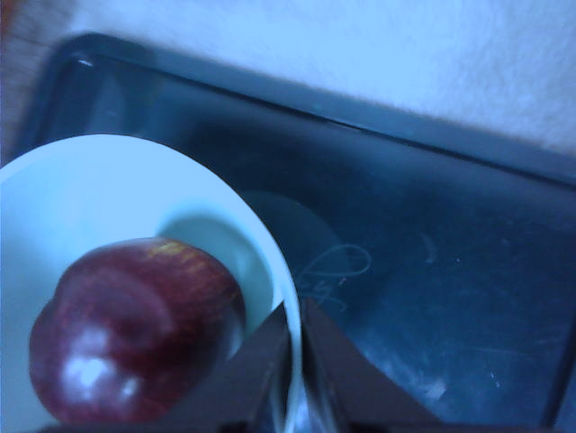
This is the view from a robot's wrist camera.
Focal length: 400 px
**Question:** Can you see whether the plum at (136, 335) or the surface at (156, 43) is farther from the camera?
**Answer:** The surface at (156, 43)

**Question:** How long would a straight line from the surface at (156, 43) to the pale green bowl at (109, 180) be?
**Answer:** Approx. 9.3 centimeters

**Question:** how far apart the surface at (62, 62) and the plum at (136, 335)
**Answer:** Approx. 15.6 centimeters

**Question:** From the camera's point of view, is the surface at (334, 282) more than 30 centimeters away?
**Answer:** No

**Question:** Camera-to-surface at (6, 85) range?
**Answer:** Approx. 21.0 centimeters

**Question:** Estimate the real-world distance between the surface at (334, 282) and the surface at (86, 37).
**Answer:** Approx. 16.3 centimeters

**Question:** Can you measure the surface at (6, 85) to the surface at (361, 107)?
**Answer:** Approx. 18.4 centimeters

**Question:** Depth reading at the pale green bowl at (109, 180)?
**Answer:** Approx. 13.1 centimeters

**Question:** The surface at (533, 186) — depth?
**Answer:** Approx. 15.1 centimeters

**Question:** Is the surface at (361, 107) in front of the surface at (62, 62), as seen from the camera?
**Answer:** Yes

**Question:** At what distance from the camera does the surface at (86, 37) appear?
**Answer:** Approx. 19.5 centimeters

